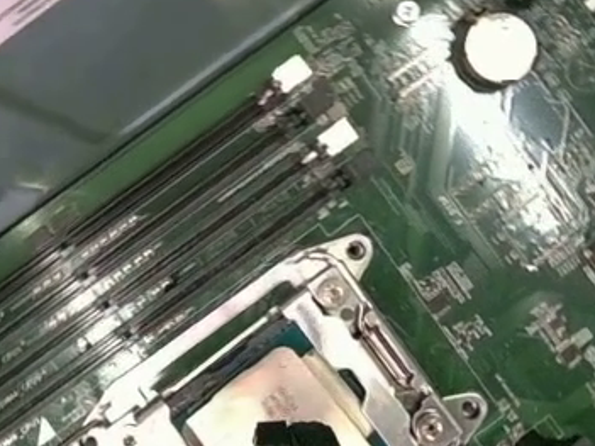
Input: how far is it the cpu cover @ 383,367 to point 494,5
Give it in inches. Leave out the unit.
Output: 4.2
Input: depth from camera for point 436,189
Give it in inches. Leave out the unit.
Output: 7.7
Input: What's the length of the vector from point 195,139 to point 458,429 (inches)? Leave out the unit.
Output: 4.3
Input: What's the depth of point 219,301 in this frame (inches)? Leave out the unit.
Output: 7.5
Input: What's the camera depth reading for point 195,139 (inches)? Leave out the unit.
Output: 7.4
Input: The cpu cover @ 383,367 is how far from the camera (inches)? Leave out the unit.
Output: 7.5
